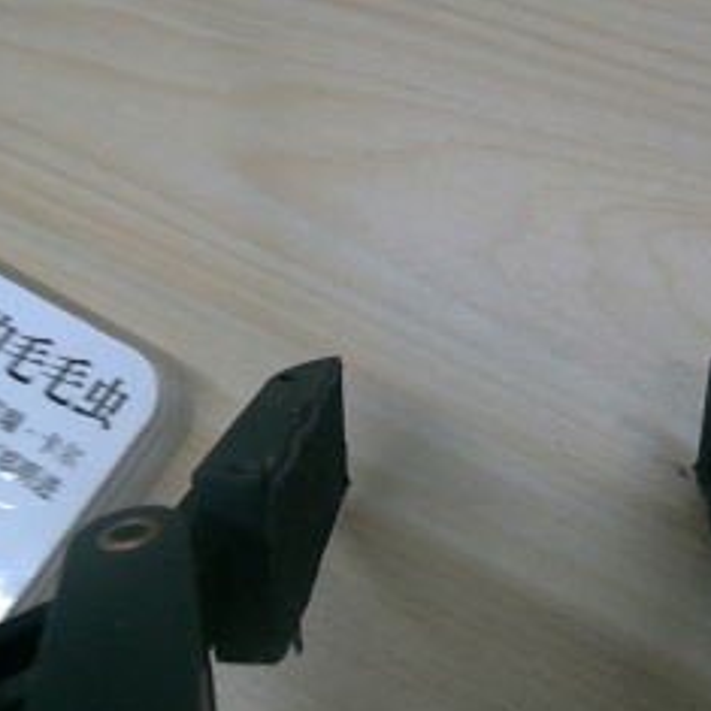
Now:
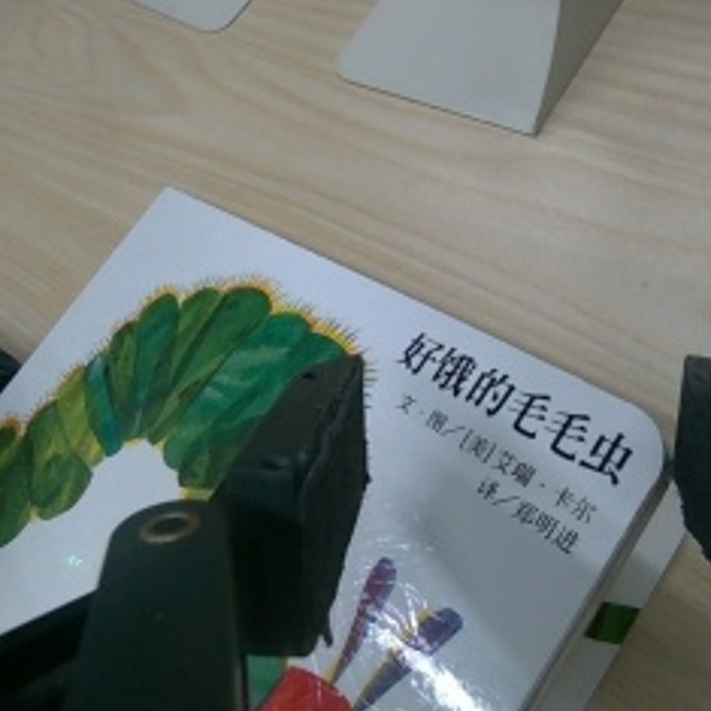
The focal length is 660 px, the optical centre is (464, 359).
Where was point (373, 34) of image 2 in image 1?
out of view
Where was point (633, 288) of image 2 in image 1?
[165, 140]
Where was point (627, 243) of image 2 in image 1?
[168, 95]
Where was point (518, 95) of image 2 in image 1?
out of view
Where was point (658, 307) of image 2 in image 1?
[189, 158]
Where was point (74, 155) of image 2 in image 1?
out of view
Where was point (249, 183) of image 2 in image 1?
out of view
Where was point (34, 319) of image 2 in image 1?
out of view
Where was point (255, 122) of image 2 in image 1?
out of view
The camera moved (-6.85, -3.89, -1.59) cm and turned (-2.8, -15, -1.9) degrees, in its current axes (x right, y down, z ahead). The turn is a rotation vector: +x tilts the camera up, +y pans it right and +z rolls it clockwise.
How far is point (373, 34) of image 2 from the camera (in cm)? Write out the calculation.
In image 1: out of view, so can't triangulate
Depth ≈ 23.2 cm
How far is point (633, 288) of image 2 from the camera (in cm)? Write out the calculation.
In image 1: (165, 140)
Lens distortion: small
With the camera's turn undone = (165, 140) rotated by (2.8, 15, 1.9) degrees = (359, 115)
Parallax in x = 359 - 633 = -274 px
Pixels from centre = 359 - 464 = -105 px
Depth = (focal length * move right - pixels from centre * move ahead) / parallax = (660 * (-6.85) - (-105) * (-1.59)) / (-274) = (-4521 - 166.95) / (-274) = -4687.95 / (-274) = 17.1 cm
